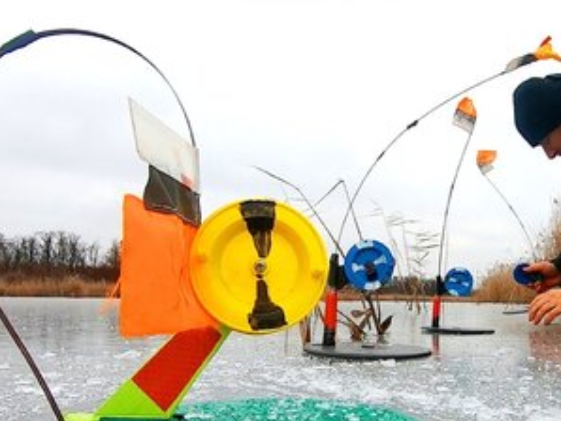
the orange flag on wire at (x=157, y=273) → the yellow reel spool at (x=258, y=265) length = 0.056 m
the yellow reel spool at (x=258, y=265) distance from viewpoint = 0.430 m
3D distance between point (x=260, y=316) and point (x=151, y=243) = 0.069 m
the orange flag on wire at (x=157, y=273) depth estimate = 0.399 m
